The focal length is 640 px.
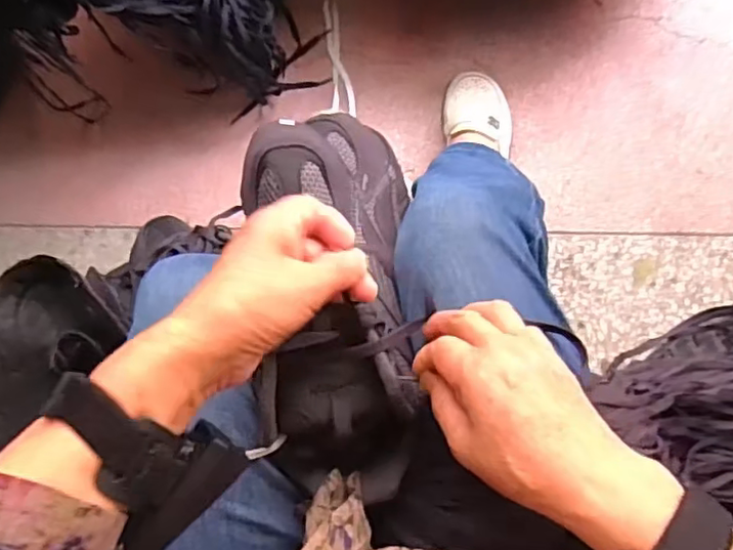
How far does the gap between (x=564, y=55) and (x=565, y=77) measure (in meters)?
0.030

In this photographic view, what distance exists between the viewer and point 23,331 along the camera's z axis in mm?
555

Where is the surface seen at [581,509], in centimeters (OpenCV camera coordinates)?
(9.5, 10.4, 28.5)

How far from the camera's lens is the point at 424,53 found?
909mm

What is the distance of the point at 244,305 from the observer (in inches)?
11.46

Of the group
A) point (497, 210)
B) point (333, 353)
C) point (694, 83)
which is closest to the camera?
point (333, 353)

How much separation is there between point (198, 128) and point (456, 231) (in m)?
0.672

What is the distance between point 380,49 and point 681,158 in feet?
1.410

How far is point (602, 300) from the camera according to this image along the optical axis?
84.3 centimetres

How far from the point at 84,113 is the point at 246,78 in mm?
252

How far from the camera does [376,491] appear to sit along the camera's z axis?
411 millimetres

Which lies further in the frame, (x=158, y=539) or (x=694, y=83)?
(x=694, y=83)

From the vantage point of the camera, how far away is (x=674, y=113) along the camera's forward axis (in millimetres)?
865

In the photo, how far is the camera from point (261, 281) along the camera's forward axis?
0.300 m

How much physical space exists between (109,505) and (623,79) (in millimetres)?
846

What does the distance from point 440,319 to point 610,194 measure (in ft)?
1.864

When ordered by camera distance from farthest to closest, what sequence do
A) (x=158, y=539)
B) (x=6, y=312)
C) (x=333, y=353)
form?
(x=6, y=312)
(x=333, y=353)
(x=158, y=539)

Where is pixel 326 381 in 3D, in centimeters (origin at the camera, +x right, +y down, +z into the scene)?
(-2.6, 6.7, 39.7)

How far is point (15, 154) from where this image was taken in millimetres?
918

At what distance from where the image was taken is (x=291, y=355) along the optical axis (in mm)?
396

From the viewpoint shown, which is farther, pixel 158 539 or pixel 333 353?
pixel 333 353

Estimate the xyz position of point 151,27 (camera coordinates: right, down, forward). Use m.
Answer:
(-0.256, -0.293, 0.752)

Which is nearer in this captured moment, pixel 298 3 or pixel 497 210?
pixel 497 210
